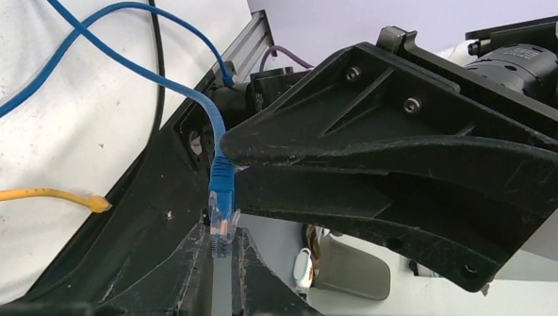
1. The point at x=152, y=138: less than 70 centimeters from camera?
Yep
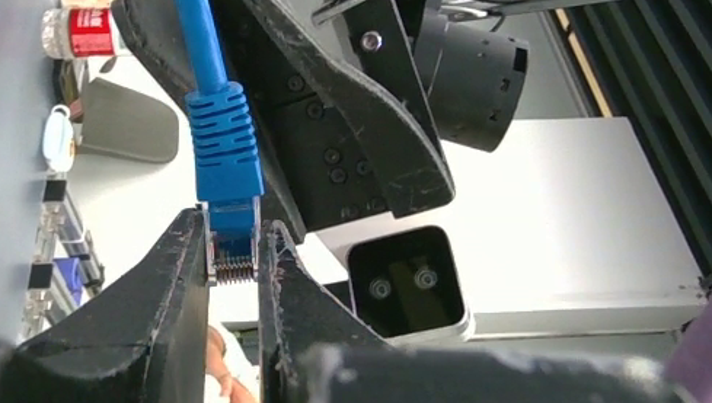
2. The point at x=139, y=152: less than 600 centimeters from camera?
Yep
